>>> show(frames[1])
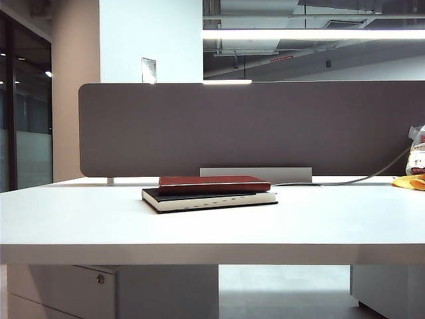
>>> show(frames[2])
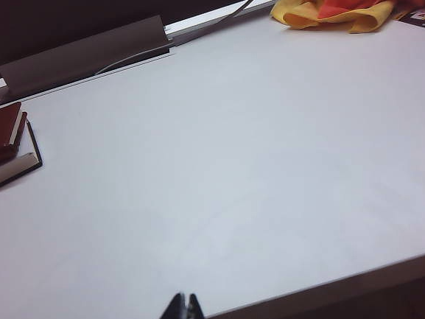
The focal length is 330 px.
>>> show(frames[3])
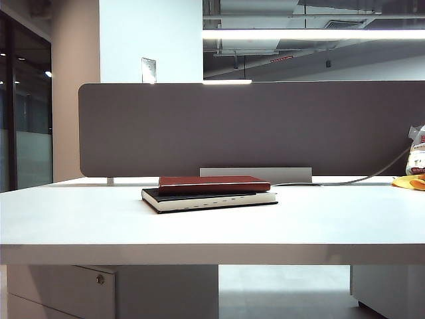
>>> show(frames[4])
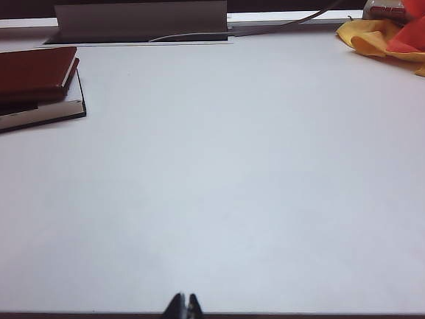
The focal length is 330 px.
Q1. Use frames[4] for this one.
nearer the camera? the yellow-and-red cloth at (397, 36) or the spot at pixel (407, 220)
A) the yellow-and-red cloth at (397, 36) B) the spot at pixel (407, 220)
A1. B) the spot at pixel (407, 220)

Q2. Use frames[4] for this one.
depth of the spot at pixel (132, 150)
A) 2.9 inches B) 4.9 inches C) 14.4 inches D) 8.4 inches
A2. C) 14.4 inches

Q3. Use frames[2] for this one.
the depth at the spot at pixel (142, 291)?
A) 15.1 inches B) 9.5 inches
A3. B) 9.5 inches

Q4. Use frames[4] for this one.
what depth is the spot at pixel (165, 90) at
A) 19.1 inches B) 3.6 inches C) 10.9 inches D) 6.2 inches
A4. A) 19.1 inches

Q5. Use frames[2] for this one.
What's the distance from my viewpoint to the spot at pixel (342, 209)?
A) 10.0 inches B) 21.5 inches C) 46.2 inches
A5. A) 10.0 inches

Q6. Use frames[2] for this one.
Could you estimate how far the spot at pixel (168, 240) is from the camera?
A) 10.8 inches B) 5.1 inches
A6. A) 10.8 inches

